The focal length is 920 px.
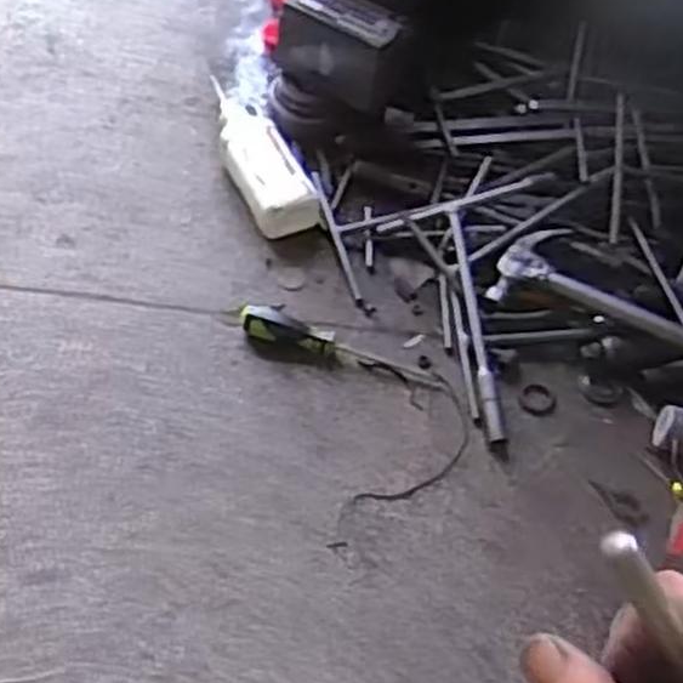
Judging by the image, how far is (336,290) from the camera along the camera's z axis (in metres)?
1.12

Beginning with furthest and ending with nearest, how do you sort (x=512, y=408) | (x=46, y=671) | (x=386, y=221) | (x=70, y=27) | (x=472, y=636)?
(x=70, y=27)
(x=386, y=221)
(x=512, y=408)
(x=472, y=636)
(x=46, y=671)

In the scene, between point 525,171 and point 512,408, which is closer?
point 512,408

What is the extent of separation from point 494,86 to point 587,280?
13.68 inches

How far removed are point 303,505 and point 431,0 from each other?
2.443 feet

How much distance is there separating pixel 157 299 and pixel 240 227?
16.3cm

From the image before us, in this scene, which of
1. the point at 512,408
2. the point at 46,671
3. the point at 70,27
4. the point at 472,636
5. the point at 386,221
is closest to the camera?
the point at 46,671

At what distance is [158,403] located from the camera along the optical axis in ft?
3.23

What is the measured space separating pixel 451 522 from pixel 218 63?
0.78 metres

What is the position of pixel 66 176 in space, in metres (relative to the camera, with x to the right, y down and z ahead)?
(-0.356, -0.213, 1.188)

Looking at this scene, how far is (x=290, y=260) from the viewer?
1144 millimetres

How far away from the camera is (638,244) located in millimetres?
1173

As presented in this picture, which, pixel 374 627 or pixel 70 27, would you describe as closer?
pixel 374 627

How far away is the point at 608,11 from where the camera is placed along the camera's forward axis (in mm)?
1283

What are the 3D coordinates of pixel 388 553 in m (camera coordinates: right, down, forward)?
(0.047, 0.211, 0.914)

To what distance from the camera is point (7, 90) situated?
1286 mm

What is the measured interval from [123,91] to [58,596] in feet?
2.50

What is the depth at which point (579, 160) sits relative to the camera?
1220 millimetres

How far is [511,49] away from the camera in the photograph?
52.98 inches

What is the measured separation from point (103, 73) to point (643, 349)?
823mm

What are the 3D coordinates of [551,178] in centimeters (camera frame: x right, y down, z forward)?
(25.2, -19.5, 118.9)

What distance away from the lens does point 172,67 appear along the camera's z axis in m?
1.36

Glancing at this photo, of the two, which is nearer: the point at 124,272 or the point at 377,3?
the point at 124,272
